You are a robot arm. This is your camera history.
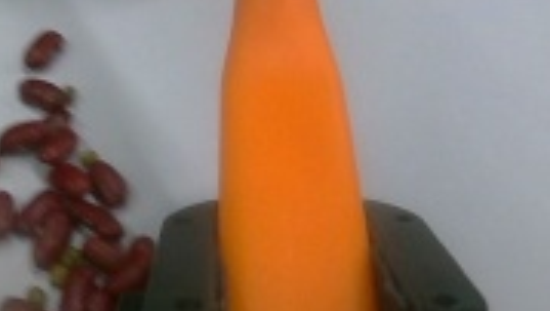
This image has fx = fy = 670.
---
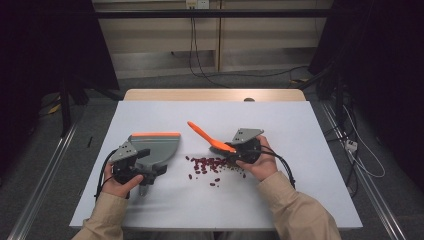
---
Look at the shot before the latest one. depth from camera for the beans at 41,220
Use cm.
16.5 cm
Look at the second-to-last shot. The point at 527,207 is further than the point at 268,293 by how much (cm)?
12.0 cm
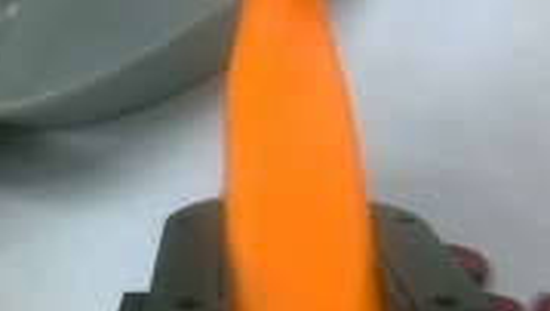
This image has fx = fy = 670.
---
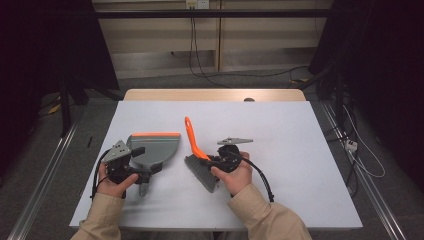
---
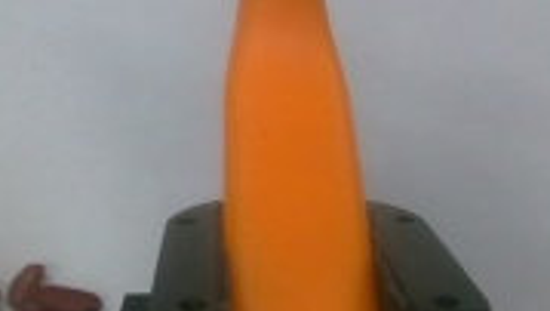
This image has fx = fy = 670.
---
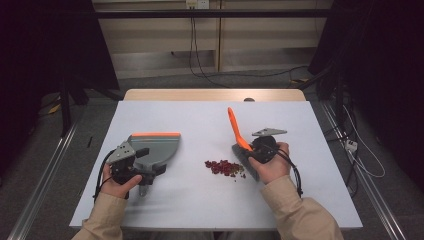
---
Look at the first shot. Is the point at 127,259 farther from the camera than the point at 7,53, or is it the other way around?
the point at 7,53
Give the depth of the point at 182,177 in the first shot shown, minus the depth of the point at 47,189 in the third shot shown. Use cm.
-3.7 cm
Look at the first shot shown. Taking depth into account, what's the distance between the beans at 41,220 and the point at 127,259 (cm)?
2.5 cm
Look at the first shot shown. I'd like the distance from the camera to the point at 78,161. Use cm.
18.1 cm
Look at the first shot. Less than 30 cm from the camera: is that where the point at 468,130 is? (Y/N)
Y
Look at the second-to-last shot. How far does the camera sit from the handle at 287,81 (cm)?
9.9 cm
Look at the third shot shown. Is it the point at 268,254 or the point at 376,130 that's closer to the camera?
the point at 268,254
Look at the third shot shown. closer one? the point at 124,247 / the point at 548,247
the point at 548,247
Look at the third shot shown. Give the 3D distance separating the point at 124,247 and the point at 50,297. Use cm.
2.6 cm
